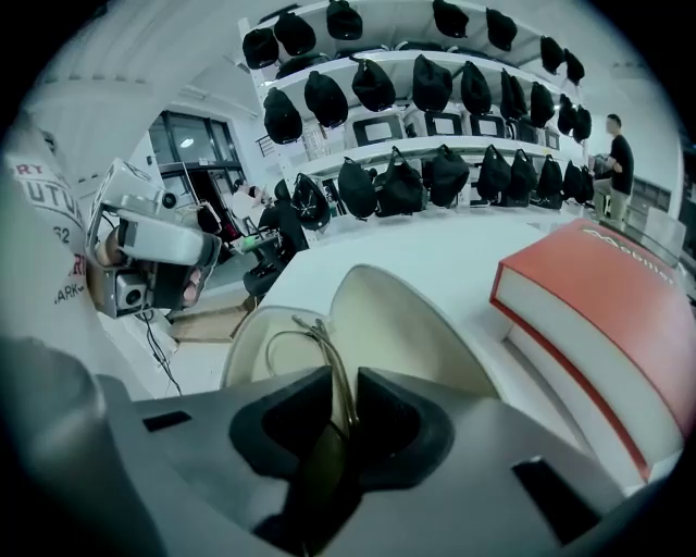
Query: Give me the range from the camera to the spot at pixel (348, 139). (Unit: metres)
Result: I'd say 0.656 metres.
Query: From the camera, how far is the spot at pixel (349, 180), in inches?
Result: 22.2 inches.
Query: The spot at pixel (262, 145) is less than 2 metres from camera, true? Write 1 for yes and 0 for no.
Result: 0
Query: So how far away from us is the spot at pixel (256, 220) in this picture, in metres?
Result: I'd estimate 1.728 metres.
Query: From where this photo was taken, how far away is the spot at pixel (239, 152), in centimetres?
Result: 392.5 centimetres or so.
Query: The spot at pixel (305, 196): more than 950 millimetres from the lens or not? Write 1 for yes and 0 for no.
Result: 0
